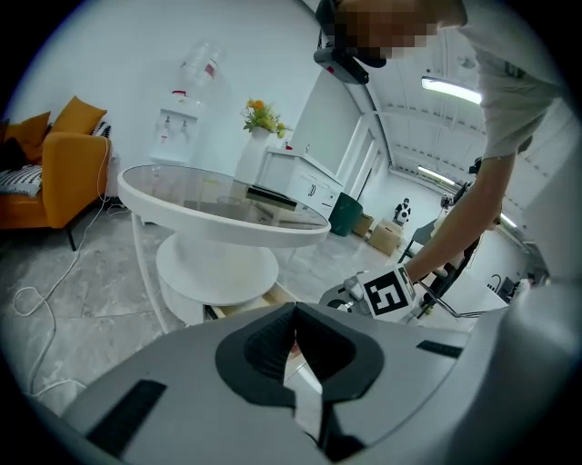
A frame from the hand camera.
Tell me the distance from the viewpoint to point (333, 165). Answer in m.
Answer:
2.419 m.
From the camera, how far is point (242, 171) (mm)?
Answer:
509 mm.
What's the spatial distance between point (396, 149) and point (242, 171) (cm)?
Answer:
473.4 cm.
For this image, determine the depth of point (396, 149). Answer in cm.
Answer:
315.3 cm.
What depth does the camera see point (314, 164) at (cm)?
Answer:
119.0 cm.
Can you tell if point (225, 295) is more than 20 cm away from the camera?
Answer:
Yep.
